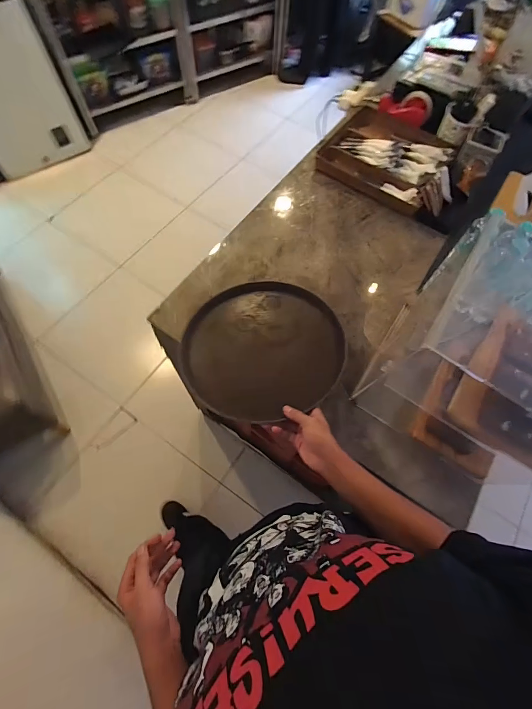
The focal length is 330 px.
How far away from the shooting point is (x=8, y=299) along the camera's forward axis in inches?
73.55

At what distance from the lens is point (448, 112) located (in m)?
0.981

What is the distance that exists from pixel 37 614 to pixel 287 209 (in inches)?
50.01

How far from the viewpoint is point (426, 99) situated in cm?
102.8

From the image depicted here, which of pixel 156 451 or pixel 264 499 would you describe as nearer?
pixel 264 499

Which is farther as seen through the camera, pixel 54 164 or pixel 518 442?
pixel 54 164

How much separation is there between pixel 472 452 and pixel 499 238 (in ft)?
1.455

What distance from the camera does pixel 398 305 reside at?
2.715ft

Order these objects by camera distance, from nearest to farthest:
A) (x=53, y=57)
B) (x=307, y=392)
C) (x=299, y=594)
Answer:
(x=299, y=594), (x=307, y=392), (x=53, y=57)

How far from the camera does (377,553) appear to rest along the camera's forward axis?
0.283m

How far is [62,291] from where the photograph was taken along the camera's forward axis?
85.87 inches

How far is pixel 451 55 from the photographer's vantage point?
110.7 centimetres

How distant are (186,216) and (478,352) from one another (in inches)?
77.85

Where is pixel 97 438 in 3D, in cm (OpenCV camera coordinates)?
(-78.1, 38.8, 152.1)

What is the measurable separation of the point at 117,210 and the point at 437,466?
8.343 feet

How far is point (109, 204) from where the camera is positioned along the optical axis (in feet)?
7.632

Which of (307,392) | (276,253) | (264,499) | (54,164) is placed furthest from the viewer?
(54,164)

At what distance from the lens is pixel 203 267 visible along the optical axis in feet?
2.750

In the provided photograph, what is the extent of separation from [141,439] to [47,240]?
147.7 cm

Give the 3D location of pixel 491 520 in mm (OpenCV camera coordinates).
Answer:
(1044, 765, 1519)

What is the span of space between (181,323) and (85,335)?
4.437ft

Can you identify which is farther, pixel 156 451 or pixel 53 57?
pixel 53 57

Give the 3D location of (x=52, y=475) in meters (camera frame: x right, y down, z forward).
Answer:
(-0.912, 0.518, 1.405)
